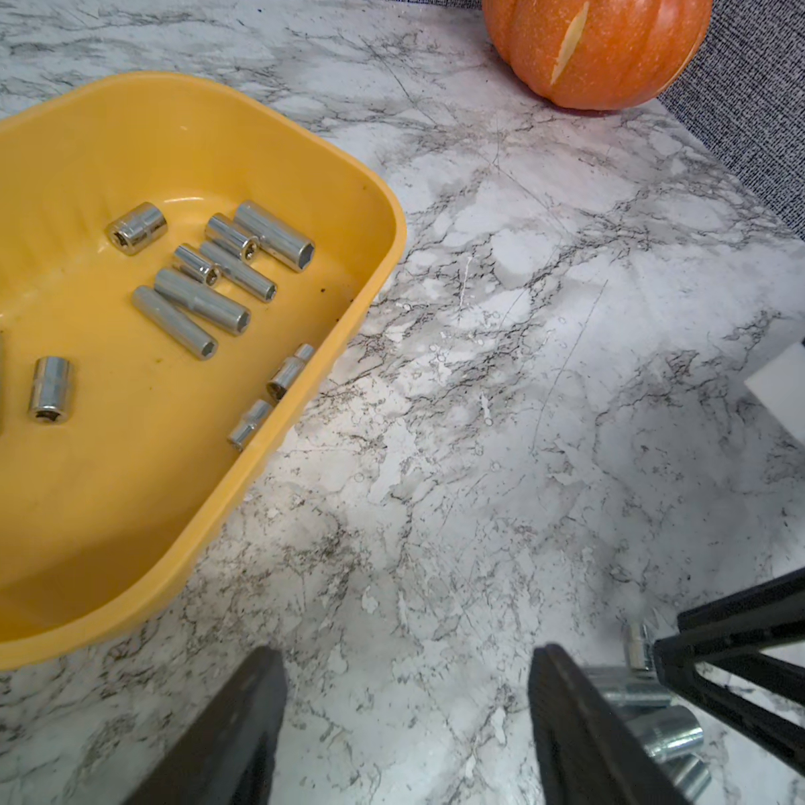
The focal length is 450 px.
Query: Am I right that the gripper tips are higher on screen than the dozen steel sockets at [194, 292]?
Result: No
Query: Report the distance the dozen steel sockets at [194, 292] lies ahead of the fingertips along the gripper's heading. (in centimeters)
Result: About 16.0 cm
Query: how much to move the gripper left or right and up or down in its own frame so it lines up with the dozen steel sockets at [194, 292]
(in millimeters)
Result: 101 mm left, 35 mm up
